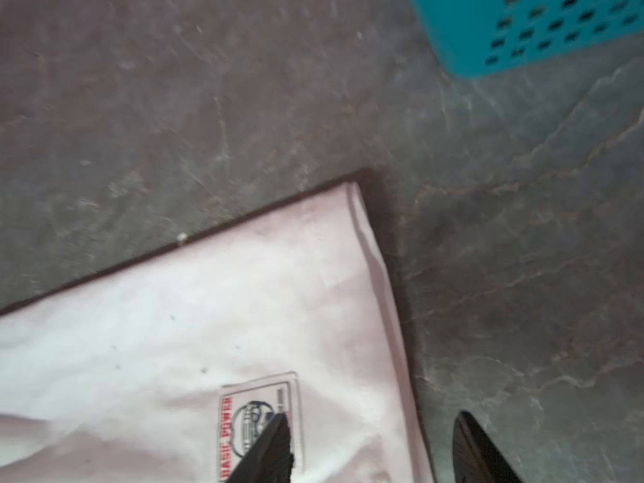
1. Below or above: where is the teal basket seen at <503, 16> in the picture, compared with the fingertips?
The teal basket seen at <503, 16> appears above the fingertips in the picture.
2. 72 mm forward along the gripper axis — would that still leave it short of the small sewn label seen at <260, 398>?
No
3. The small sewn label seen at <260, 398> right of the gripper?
No
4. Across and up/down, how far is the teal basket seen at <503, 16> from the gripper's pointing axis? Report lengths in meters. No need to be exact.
The sideways and vertical offset from the gripper's axis to the teal basket seen at <503, 16> is 0.05 m to the right and 0.10 m up.
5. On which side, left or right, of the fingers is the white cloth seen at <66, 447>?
Left, judging by the image.
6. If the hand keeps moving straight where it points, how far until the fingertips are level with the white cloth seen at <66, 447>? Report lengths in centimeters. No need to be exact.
Around 6 cm to go.
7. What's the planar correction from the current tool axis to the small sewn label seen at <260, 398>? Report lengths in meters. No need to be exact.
Move 0.05 m to the left and 0.05 m down.
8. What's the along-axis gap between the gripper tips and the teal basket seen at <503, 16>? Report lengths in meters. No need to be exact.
Looks like 0.07 m.
